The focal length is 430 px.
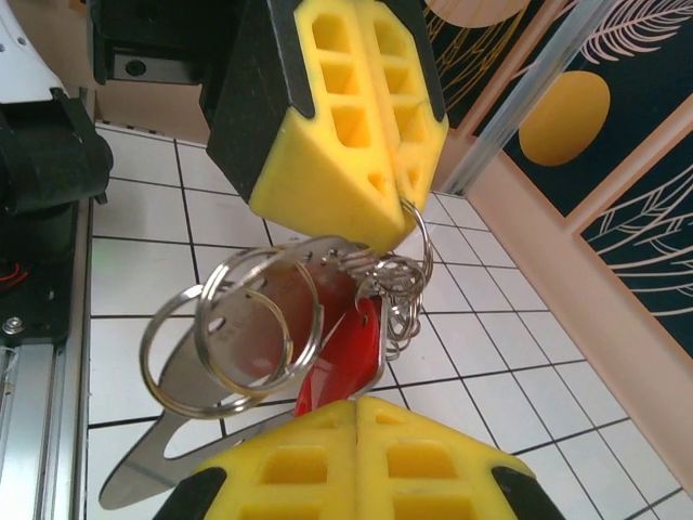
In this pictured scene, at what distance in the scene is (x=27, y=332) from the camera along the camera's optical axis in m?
0.333

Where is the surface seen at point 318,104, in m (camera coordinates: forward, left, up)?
(0.095, 0.006, 0.036)

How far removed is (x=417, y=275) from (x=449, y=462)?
0.048 meters

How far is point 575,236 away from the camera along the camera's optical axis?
2.508ft

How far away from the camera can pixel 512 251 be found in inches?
33.44

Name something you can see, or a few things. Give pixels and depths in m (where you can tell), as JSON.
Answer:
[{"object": "key", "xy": [341, 366], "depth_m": 0.109}, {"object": "keyring", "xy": [233, 330]}]

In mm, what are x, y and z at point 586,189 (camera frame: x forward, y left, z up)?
(753, -426, 134)

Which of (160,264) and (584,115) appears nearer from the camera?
(160,264)

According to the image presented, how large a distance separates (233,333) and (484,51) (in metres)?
0.815

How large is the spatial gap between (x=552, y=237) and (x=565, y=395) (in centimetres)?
31.7

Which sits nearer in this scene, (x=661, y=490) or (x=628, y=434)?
(x=661, y=490)

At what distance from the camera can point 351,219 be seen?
104mm

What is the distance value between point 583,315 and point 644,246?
5.93 inches

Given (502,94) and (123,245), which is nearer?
(123,245)

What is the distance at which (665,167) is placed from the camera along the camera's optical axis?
2.142ft

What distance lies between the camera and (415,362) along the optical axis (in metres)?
0.514

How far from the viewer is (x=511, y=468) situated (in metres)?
0.062

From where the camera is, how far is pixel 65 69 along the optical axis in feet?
1.854
